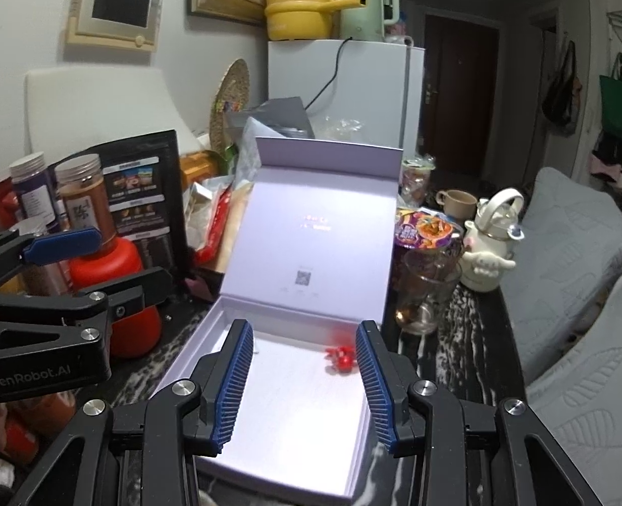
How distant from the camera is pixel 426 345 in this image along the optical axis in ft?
1.388

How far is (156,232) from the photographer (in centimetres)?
40.9

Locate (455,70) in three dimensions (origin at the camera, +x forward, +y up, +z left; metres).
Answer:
(2.846, 2.079, -1.679)

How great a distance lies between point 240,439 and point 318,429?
0.089m

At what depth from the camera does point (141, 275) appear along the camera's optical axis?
0.132 meters

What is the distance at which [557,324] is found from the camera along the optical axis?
1.632 feet

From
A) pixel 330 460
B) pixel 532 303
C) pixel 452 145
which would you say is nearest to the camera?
pixel 330 460

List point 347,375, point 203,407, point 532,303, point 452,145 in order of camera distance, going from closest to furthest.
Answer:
1. point 203,407
2. point 347,375
3. point 532,303
4. point 452,145

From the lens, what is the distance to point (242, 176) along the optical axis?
595 mm

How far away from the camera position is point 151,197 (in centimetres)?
39.0

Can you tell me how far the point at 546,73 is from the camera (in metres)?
1.809

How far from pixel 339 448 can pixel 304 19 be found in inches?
40.88

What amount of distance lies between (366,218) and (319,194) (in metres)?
0.079

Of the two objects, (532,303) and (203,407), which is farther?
(532,303)

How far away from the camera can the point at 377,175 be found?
0.455 m

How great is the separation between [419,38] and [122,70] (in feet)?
11.591

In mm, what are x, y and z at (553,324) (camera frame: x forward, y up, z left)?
(509, -157, -523)

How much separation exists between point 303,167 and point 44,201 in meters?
0.390

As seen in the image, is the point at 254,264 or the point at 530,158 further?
the point at 530,158

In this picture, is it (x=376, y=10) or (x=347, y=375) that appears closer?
(x=347, y=375)

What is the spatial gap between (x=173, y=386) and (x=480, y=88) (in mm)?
3918

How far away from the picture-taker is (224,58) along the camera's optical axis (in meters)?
0.778

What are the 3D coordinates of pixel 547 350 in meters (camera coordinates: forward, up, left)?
(0.514, -0.217, -0.519)
